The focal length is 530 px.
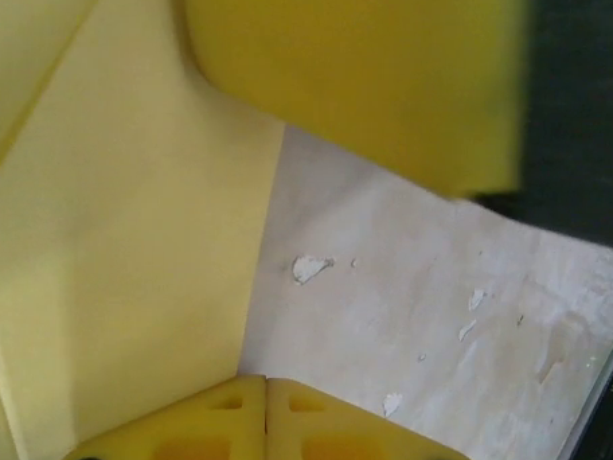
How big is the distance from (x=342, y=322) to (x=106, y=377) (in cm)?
5.7

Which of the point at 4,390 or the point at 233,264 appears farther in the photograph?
the point at 233,264

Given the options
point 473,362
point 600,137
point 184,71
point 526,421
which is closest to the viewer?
point 600,137

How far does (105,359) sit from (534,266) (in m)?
0.17

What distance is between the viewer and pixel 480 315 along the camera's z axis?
17.0 centimetres

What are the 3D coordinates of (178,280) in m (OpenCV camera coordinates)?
(-0.018, 0.007, 0.074)

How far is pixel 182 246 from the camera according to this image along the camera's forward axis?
73 mm

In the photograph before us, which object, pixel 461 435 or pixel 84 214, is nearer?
pixel 84 214

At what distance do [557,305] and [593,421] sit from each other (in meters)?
0.13

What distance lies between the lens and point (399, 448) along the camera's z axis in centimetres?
6.9

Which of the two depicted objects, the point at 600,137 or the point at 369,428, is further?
the point at 369,428

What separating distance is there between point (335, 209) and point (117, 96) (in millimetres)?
55

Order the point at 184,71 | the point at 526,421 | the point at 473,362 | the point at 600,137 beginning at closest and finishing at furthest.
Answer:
the point at 600,137
the point at 184,71
the point at 473,362
the point at 526,421

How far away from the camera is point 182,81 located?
0.214 ft

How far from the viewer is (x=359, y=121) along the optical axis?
1.97 inches

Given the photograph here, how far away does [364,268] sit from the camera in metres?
0.12

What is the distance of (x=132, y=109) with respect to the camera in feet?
0.20

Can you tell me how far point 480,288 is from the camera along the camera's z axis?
166 mm

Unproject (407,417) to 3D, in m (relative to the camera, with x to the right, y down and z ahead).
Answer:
(0.027, 0.050, 0.145)

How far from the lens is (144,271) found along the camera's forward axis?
6.9 centimetres

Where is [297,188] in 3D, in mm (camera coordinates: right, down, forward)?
(-2, -7, 96)

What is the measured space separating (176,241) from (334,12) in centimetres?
3.8

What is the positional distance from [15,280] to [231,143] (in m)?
0.03
